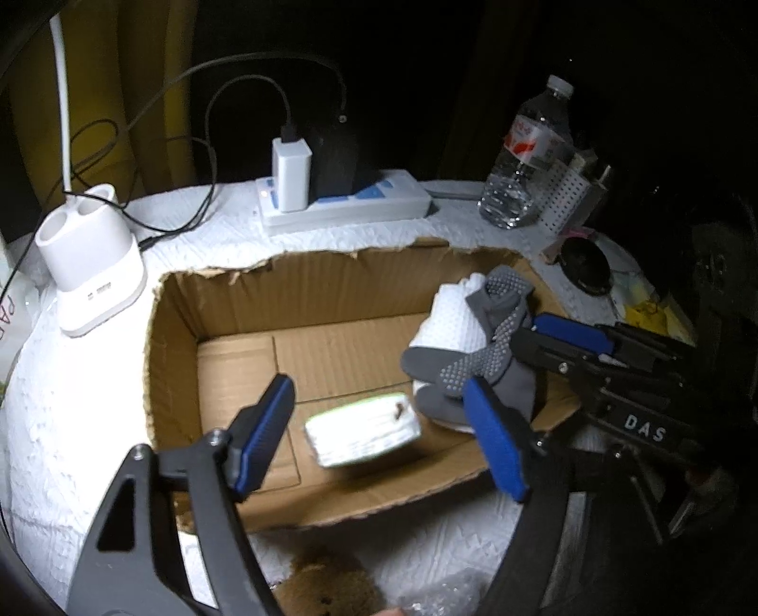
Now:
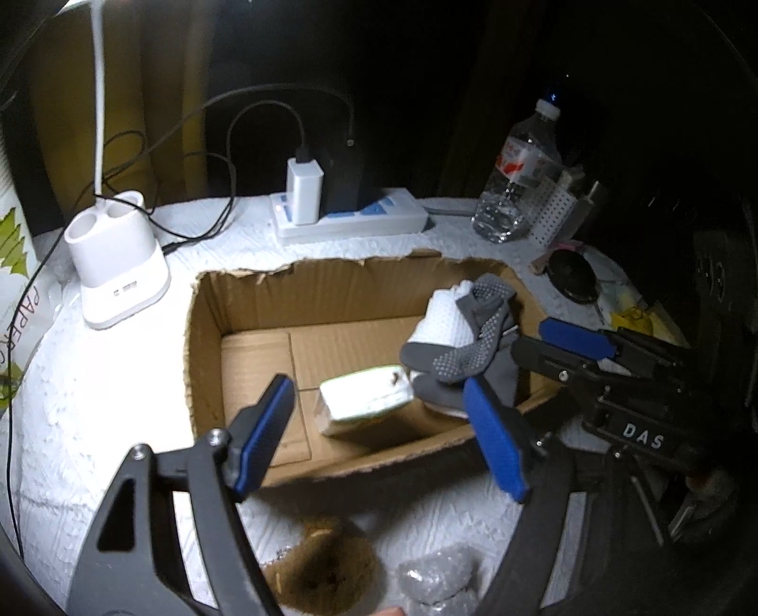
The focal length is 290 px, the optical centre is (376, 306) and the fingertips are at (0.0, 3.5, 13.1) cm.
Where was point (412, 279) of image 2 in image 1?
[415, 272]
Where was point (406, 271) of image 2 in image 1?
[408, 263]
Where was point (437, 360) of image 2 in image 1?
[444, 371]
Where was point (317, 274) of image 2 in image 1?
[301, 270]
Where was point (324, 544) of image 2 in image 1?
[316, 582]
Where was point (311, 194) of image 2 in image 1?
[299, 176]
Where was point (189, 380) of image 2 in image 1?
[150, 407]
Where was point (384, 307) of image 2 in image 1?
[383, 305]
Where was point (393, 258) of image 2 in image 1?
[393, 249]
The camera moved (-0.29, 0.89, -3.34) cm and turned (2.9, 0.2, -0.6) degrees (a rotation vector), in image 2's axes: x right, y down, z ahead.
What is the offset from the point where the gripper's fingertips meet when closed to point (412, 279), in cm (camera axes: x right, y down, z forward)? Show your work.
Same point in image 1: (415, 272)
Lens distortion: small
With the camera's turn undone = (415, 272) rotated by (-2.9, -0.2, 0.6) degrees = (414, 287)
Disparity in y = 287 - 279 = 8 px, too small to triangulate
Depth ≈ 23.3 cm
Right of the camera = (x - centre x) × depth / focal length = (412 - 376) × 23.3 / 290 = 2.9 cm
Down from the camera = (y - centre y) × depth / focal length = (279 - 306) × 23.3 / 290 = -2.2 cm
Offset = (right, down, depth) - fingertips = (2.9, -2.2, 23.3) - (0.0, 3.5, 13.1) = (2.9, -5.7, 10.2) cm
Would the fingertips close on that exact spot? no
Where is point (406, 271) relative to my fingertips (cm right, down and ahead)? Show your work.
Same point in image 1: (408, 263)
Lens distortion: small
With the camera's turn undone = (408, 263) rotated by (-2.9, -0.2, 0.6) degrees = (407, 278)
Disparity in y = 278 - 271 = 7 px, too small to triangulate
Depth ≈ 22.5 cm
Right of the camera = (x - centre x) × depth / focal length = (406 - 376) × 22.5 / 290 = 2.3 cm
Down from the camera = (y - centre y) × depth / focal length = (271 - 306) × 22.5 / 290 = -2.7 cm
Offset = (right, down, depth) - fingertips = (2.3, -2.7, 22.5) - (0.0, 3.5, 13.1) = (2.3, -6.2, 9.4) cm
Would the fingertips close on that exact spot? no
